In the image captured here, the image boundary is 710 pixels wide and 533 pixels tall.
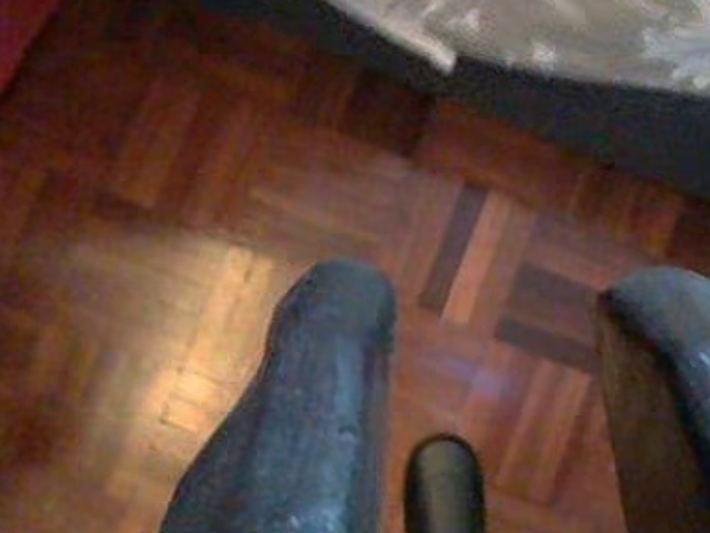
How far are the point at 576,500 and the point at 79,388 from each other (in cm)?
45.9

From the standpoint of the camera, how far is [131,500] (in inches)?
27.12

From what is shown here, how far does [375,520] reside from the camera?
0.226 feet

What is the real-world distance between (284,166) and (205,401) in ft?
0.730

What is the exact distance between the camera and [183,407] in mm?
691

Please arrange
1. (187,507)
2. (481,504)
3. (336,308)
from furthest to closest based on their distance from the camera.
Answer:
(481,504), (336,308), (187,507)

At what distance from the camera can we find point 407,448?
68.1cm

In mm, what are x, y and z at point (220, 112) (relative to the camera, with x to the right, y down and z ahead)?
(-120, -139, 701)

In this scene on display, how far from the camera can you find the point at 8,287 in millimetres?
702

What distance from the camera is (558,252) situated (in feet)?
2.241

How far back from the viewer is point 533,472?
0.674 meters

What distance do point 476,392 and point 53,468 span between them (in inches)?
14.98

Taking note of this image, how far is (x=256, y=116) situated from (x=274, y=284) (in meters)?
0.154

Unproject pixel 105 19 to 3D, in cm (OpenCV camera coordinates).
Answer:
(-22.4, -22.4, 70.7)

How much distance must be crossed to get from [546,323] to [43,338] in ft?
1.482

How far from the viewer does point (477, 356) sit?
682mm

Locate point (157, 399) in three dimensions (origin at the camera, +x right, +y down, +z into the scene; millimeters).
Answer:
(-173, 119, 692)

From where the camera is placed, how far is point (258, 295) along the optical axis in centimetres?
69.3

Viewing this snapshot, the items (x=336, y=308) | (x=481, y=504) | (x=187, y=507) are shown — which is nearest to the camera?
(x=187, y=507)

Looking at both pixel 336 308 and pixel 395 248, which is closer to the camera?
pixel 336 308

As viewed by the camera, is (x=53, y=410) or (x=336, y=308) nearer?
(x=336, y=308)

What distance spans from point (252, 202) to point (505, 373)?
0.279 metres

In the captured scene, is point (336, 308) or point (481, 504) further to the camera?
point (481, 504)
